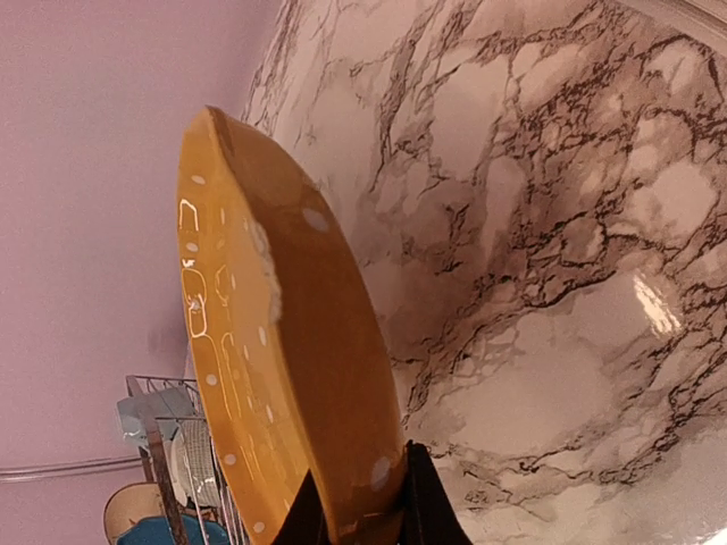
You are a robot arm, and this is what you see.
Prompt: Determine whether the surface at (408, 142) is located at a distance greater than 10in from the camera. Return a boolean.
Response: False

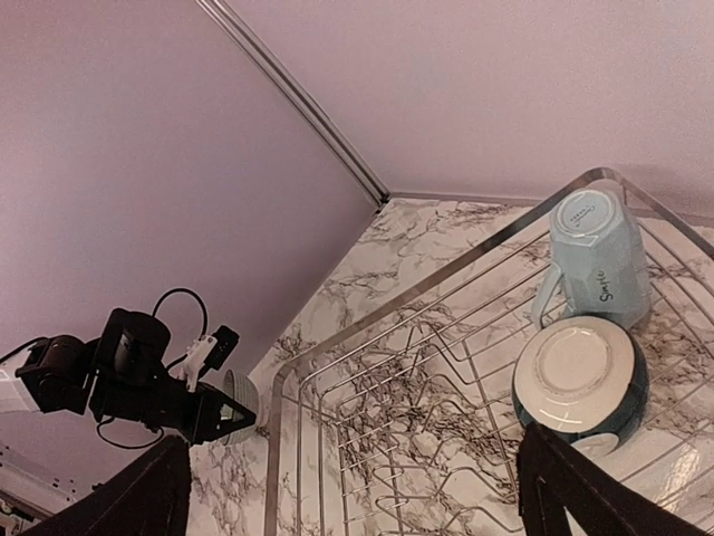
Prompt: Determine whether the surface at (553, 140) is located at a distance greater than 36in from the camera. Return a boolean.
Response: False

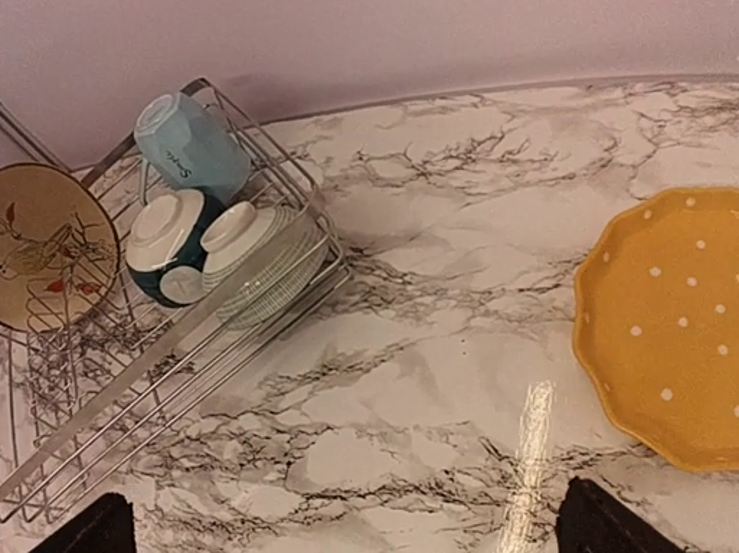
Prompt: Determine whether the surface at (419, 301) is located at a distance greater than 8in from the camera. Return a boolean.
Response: True

